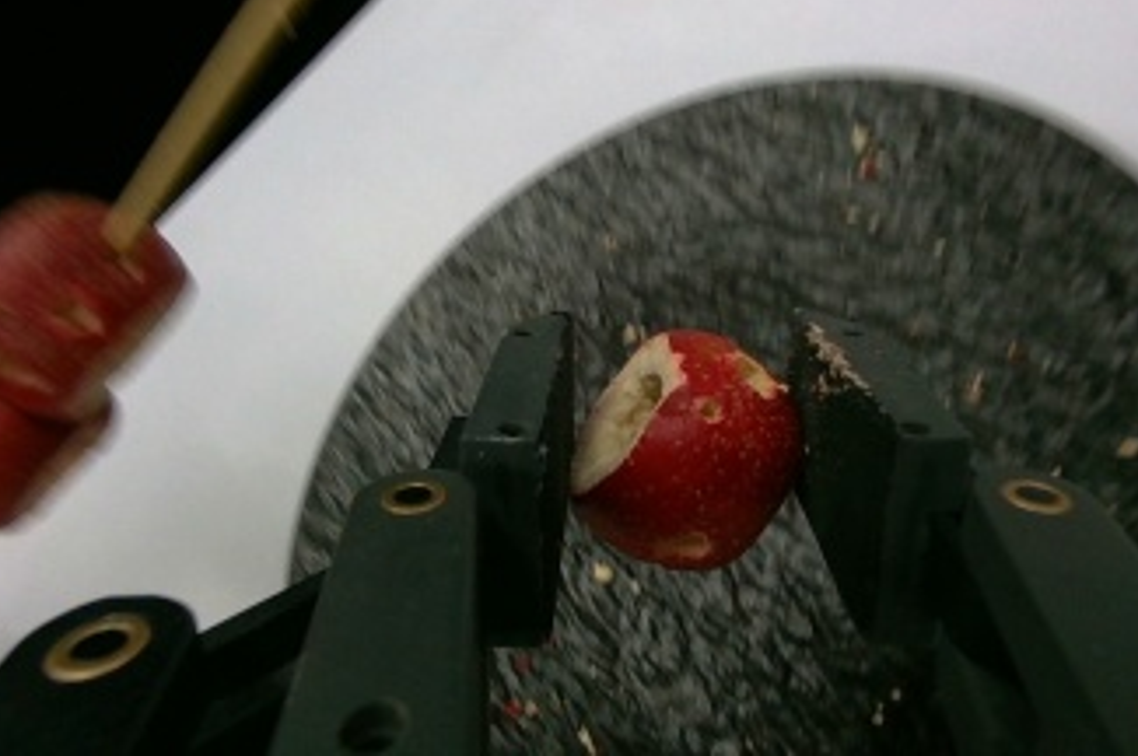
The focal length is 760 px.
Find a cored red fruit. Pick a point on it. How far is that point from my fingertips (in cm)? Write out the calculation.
Where the fingertips would meet: pixel (689, 379), depth ≈ 11.2 cm
Cored red fruit: pixel (688, 439), depth ≈ 8.7 cm
Ahead = object depth - fingertip depth = 8.7 - 11.2 = -2.5 cm
Right of the fingertips ≈ -0.2 cm
Down from the fingertips ≈ 0.5 cm
Distance = √(ahead² + right² + down²) = √((-2.5)² + (-0.2)² + 0.5²) = 2.6 cm
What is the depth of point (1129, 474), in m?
0.120
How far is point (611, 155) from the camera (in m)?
0.232
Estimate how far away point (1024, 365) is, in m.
0.141
